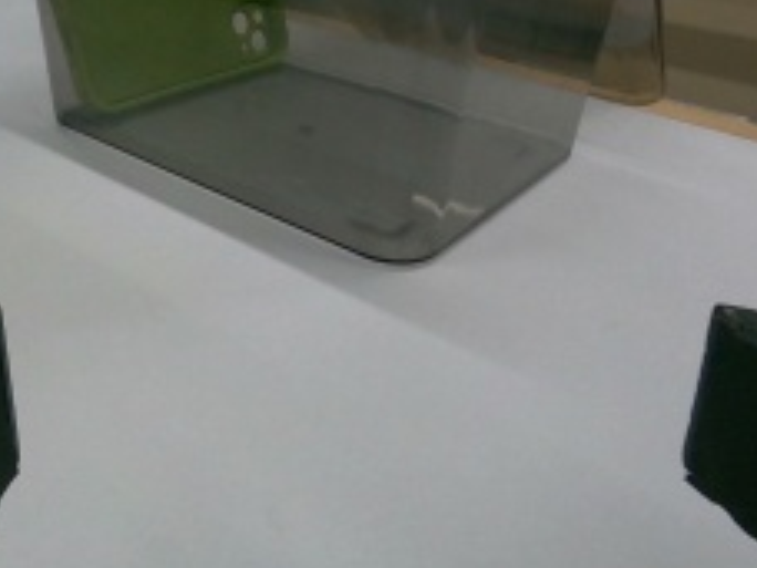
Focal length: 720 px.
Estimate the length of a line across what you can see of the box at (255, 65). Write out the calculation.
True span ≈ 25.1 cm
Opposite edges: (43, 41), (581, 103)
Span in pixels = √((581 - 43)² + (103 - 41)²) = 542 px
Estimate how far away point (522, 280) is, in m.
0.26
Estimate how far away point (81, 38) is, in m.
0.33
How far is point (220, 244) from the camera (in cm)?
27.5
